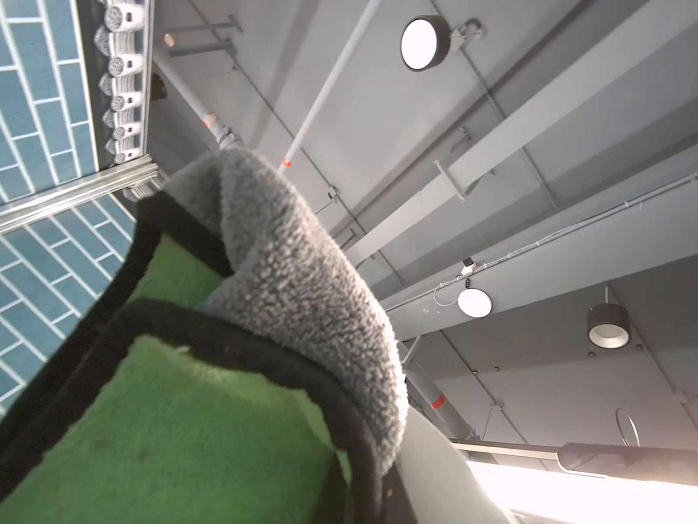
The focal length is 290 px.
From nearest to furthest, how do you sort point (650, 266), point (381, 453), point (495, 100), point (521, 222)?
1. point (381, 453)
2. point (650, 266)
3. point (495, 100)
4. point (521, 222)

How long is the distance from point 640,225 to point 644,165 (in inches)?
14.56

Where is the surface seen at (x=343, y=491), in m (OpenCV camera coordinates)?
(-0.001, 0.050, 0.065)

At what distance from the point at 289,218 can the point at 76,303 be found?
2.501 ft

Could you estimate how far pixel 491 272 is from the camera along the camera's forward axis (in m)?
1.867

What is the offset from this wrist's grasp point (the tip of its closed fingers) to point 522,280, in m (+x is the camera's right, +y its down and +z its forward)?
(1.085, 0.058, 1.682)

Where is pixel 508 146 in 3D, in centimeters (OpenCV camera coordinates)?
(84.1, -56.0, 152.7)

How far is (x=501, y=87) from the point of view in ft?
5.597

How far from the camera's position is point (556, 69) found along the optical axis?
154.6cm

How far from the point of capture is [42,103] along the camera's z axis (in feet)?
1.649

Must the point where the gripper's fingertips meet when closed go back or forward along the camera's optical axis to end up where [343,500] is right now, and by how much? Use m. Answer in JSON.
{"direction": "back", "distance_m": 0.027}

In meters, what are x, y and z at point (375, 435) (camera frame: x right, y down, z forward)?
(0.006, 0.036, 0.063)

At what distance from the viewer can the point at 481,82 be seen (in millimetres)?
1733

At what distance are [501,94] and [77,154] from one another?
194.4cm

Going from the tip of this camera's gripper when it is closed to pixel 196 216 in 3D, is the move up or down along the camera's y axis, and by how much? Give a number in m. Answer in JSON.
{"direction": "up", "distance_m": 0.065}

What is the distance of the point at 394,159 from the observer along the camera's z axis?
7.223ft

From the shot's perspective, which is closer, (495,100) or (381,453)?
(381,453)

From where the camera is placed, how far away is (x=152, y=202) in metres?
0.071

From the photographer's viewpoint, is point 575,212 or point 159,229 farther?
point 575,212

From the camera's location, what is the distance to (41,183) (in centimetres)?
60.6

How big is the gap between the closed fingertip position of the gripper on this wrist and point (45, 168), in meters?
0.787

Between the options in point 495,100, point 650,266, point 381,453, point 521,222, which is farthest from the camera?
point 521,222

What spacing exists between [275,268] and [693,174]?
1881mm

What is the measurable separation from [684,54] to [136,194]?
2.143 meters

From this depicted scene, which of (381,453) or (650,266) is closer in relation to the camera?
(381,453)

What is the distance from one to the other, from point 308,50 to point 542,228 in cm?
190.5

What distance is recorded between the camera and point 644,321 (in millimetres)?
1688
